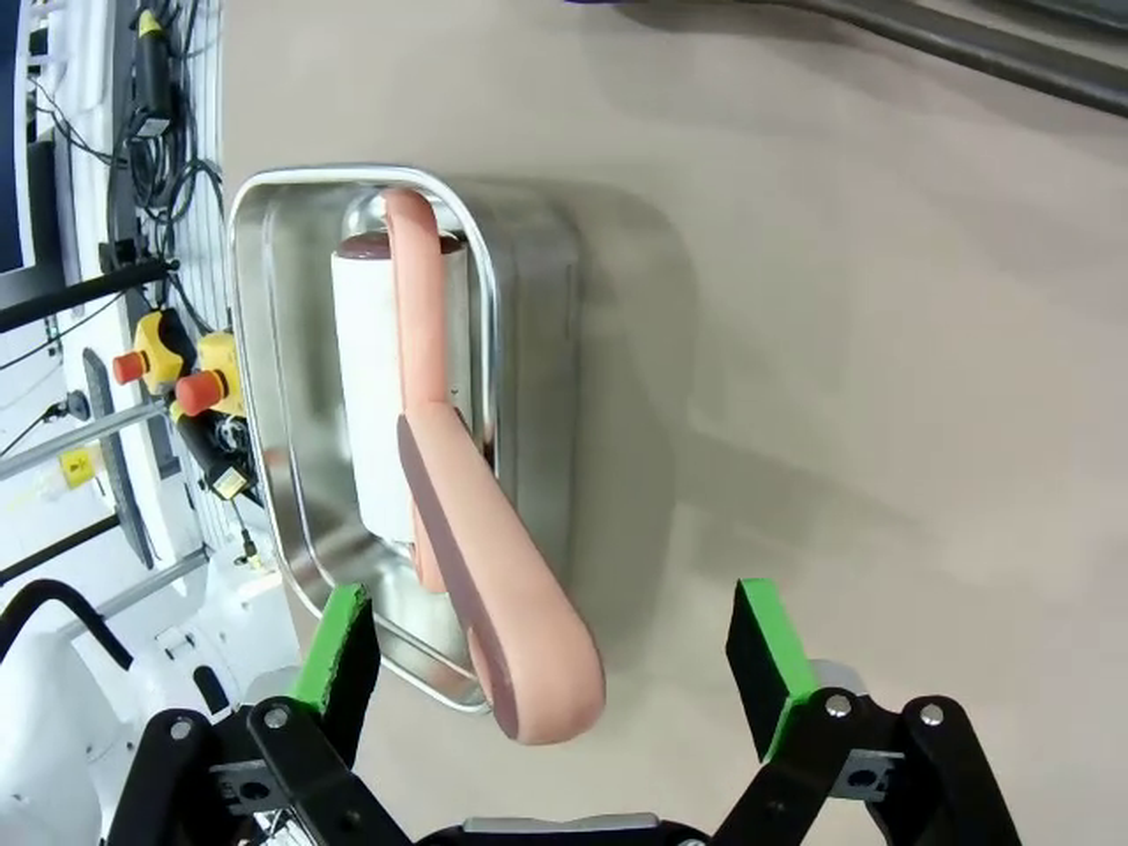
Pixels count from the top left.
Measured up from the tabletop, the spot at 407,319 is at 2.0 inches.
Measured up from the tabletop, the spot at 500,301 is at 2.1 inches.
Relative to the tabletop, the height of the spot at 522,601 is 4.0 inches.
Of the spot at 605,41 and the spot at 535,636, the spot at 605,41 is lower.
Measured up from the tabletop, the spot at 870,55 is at 0.0 inches.
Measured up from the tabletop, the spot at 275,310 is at 1.7 inches.
